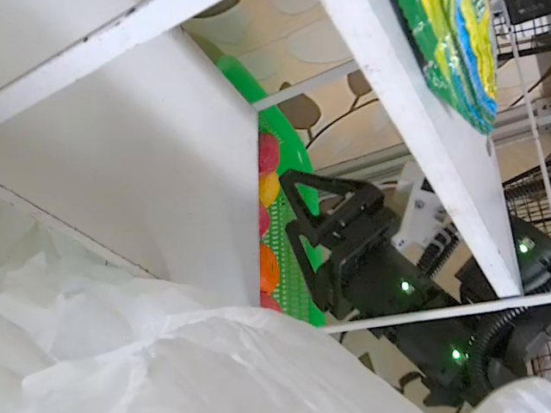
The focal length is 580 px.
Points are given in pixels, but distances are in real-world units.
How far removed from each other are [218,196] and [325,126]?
0.49 m

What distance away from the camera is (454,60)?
0.23 metres

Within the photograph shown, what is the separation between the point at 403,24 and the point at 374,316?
29.4 centimetres

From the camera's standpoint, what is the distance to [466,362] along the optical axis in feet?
1.40

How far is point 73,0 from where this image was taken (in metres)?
0.33

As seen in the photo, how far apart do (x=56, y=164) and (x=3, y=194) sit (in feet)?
0.13

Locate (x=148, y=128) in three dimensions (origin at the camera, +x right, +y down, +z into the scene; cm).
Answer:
(-8.4, -4.6, 36.6)

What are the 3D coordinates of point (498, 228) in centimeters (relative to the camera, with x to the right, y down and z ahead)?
(11.2, 1.2, 34.0)

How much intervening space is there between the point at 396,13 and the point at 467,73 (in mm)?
43

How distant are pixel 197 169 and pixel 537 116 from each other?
0.61m

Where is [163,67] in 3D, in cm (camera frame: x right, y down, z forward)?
(-8.1, -9.0, 40.0)

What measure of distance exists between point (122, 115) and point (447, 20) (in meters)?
0.20

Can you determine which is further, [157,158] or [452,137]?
[157,158]

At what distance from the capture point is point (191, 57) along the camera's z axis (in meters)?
0.44

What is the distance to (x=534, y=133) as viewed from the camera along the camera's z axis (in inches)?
34.61

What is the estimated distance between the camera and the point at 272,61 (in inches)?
30.33

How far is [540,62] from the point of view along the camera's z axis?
82.1cm

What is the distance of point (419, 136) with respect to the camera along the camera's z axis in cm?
22.9

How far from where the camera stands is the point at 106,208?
0.31 meters
